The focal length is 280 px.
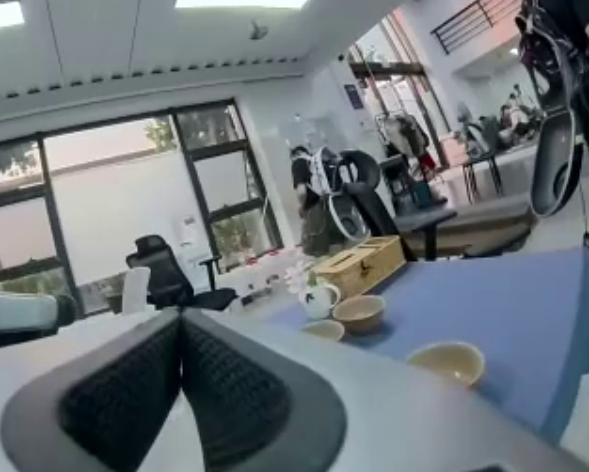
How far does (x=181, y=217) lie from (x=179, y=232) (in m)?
0.163

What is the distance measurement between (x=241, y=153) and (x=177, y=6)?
2.457 m

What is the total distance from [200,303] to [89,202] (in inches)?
70.76

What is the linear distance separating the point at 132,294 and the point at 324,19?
3701 millimetres

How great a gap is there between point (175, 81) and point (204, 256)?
2.209 m

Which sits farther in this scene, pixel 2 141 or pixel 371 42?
pixel 371 42

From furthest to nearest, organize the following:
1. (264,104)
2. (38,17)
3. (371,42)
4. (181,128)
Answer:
(371,42) > (264,104) > (181,128) > (38,17)

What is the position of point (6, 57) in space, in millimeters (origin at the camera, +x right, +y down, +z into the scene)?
(-2409, -1526, 1276)

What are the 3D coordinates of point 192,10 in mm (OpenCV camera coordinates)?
(-795, -2097, 2008)

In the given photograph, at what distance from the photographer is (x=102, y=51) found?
194.3 cm

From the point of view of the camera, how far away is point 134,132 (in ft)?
9.735

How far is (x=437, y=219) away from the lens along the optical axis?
1.537m

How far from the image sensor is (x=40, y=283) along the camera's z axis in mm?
2378

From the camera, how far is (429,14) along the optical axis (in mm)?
5347

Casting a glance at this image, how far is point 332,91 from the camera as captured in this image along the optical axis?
14.925 ft

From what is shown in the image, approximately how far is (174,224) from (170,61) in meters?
1.960

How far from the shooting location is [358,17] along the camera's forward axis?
3.176m

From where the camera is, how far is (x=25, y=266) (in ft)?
7.479

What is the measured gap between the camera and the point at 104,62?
2125mm

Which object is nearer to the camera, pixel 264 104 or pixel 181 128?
pixel 181 128

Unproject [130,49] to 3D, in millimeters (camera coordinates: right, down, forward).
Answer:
(-1556, -1904, 2144)

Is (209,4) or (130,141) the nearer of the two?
(209,4)

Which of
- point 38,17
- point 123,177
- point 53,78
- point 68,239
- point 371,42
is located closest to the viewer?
point 38,17
